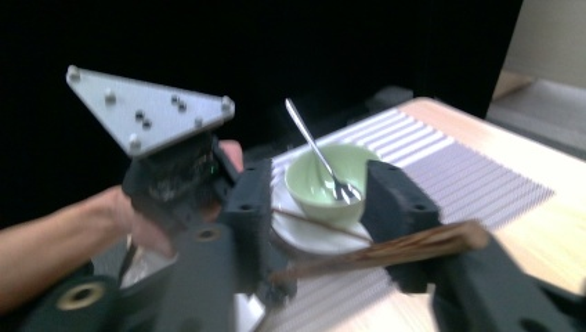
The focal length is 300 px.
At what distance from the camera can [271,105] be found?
1.433m

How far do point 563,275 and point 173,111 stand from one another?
375mm

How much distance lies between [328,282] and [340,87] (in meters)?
1.395

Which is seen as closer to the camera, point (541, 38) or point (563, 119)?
point (541, 38)

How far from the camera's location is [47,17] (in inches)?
34.64

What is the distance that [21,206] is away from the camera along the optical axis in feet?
3.566

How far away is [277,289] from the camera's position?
0.173m

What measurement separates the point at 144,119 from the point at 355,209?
0.239 meters

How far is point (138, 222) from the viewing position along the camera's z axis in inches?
7.45

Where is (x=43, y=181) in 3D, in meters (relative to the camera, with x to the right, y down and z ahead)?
(-0.903, 0.061, 1.081)

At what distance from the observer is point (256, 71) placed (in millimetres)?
1304

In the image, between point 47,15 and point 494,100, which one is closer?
point 47,15

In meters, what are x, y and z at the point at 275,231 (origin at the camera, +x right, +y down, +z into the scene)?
(-0.020, 0.081, 0.365)

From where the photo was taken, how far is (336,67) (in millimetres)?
1514

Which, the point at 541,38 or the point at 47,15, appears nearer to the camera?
the point at 47,15

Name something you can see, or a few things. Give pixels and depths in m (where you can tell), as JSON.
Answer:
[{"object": "spoon", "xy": [342, 188], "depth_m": 0.387}, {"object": "blurred chopstick", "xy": [401, 249]}]

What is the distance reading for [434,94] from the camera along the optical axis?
156.8cm

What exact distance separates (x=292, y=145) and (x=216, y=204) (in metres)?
1.350
